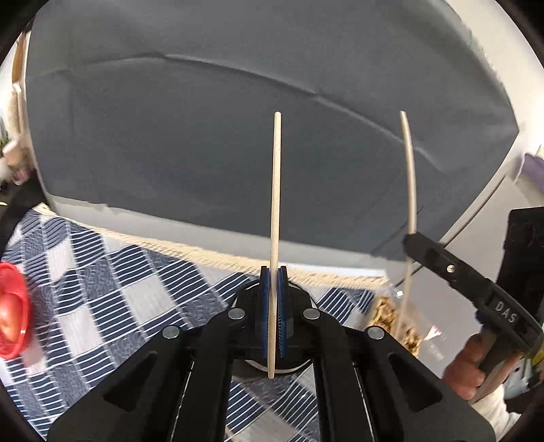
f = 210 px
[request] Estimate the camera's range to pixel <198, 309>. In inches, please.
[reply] 12.3 in
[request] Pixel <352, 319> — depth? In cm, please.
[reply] 39.4 cm
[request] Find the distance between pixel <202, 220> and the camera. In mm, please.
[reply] 411 mm
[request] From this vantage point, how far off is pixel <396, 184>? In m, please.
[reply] 0.359 m
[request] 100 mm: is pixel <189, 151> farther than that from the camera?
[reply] yes
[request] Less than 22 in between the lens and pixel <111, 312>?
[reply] yes
